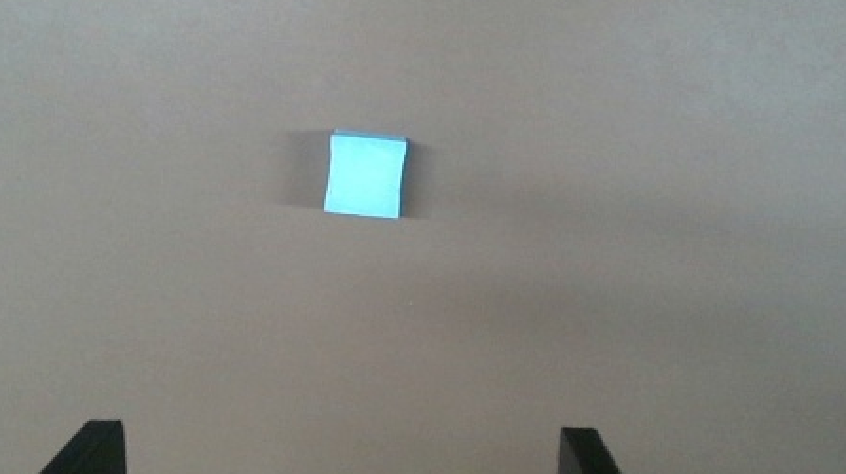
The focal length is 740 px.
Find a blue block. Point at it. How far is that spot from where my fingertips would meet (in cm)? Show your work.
Where the fingertips would meet: pixel (342, 469), depth ≈ 16.4 cm
Blue block: pixel (368, 160), depth ≈ 57.8 cm
Ahead = object depth − fingertip depth = 57.8 − 16.4 = 41.4 cm
Right of the fingertips ≈ -0.5 cm
Down from the fingertips ≈ -8.7 cm
Straight-line distance = √(ahead² + right² + down²) = √(41.4² + (-0.5)² + (-8.7)²) = 42.3 cm
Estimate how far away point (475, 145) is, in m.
0.645
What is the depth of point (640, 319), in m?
0.675
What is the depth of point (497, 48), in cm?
63.5
